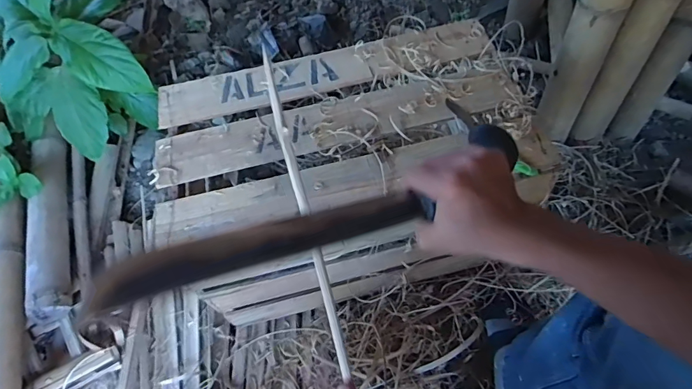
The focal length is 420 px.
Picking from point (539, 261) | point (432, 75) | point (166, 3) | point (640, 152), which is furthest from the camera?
point (166, 3)

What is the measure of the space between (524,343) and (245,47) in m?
1.14

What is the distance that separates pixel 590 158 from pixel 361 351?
2.092 feet

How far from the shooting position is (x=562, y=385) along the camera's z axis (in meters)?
0.53

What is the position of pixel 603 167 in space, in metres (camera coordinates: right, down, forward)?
(0.584, -0.061, 0.954)

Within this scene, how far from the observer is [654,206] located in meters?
0.84

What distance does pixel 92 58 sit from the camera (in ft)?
2.97

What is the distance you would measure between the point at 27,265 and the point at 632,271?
1.03 m

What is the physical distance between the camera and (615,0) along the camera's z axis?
674 mm

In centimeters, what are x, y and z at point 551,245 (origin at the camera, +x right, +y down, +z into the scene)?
(17.2, 4.2, 35.2)

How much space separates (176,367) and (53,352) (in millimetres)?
253

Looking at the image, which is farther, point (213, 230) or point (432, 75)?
point (432, 75)

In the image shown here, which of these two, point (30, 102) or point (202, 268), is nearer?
point (202, 268)

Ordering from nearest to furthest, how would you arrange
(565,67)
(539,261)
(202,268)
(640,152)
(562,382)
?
(202,268), (539,261), (562,382), (565,67), (640,152)

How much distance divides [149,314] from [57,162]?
1.526 feet

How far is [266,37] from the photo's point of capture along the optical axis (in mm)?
1336

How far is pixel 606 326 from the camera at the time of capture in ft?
1.37

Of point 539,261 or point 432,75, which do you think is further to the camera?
point 432,75

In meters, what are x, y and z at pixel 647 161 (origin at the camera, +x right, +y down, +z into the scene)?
(0.666, -0.074, 0.932)

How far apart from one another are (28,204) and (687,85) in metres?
1.52

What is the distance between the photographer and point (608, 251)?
13.47 inches

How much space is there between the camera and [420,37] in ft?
2.43

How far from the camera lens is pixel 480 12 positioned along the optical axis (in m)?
1.31
